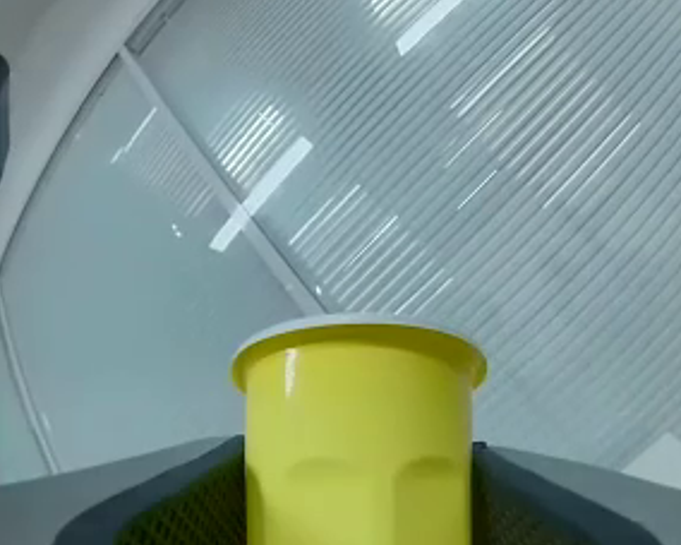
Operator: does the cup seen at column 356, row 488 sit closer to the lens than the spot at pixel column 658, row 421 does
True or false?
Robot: true
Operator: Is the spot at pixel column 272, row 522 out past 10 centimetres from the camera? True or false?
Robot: false
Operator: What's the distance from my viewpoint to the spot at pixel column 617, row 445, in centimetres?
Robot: about 43.3 centimetres
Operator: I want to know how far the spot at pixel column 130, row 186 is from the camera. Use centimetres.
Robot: about 85.8 centimetres
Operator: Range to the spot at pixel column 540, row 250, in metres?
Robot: about 0.501 metres
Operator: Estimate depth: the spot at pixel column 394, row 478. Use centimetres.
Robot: about 6.5 centimetres
